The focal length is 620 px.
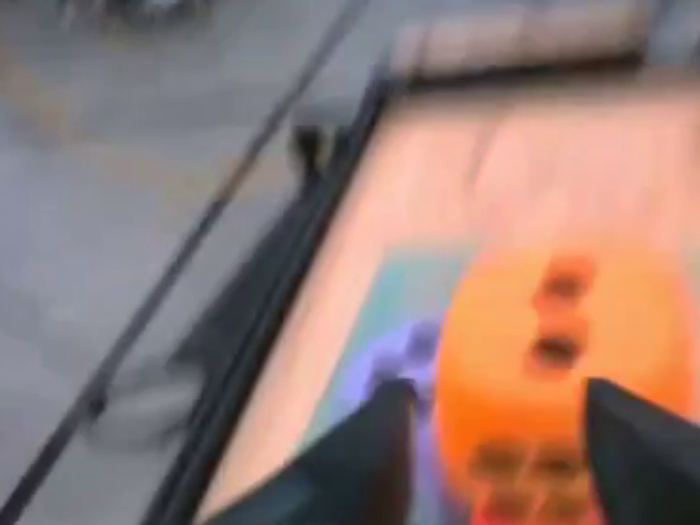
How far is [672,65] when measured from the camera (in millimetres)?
506

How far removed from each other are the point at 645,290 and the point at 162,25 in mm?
3830

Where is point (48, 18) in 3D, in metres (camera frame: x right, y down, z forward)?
(-1.844, -1.511, 4.191)

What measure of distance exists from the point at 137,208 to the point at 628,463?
2.386 m

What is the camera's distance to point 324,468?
72mm

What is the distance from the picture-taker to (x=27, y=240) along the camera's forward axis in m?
2.401

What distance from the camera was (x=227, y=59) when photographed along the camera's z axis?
9.851ft

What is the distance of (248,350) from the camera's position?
0.418 meters

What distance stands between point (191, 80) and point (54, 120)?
27.04 inches

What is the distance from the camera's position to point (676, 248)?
36.9 centimetres

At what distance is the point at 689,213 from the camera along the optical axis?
0.386 meters

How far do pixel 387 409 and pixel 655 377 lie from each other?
9.2 cm

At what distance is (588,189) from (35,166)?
2.829m

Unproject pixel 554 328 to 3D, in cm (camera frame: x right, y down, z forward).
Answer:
(5.7, 1.8, 16.5)

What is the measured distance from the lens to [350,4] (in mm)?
3012

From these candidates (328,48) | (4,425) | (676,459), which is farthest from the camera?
(328,48)

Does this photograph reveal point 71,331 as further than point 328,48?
No

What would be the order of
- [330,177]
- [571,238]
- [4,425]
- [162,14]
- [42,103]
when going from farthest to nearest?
[162,14]
[42,103]
[4,425]
[330,177]
[571,238]

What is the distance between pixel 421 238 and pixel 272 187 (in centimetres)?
174.7

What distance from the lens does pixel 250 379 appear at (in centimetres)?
40.8

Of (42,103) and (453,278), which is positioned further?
(42,103)

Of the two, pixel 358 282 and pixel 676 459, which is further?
pixel 358 282

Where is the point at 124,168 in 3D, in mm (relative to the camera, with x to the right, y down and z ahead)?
(-863, -362, 2567)
